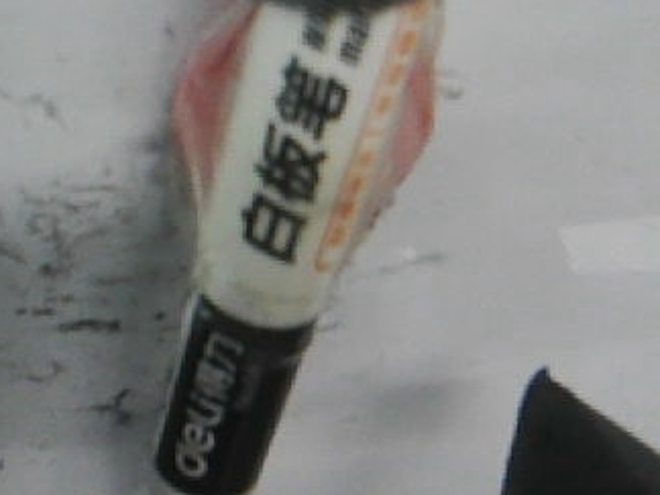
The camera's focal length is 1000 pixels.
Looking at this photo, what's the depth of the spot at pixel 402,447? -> 159mm
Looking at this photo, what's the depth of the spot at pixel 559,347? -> 149mm
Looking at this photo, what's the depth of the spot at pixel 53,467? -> 154mm
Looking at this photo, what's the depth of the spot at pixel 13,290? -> 133mm
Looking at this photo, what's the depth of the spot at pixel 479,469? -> 164mm
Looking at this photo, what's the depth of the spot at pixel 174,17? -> 113mm
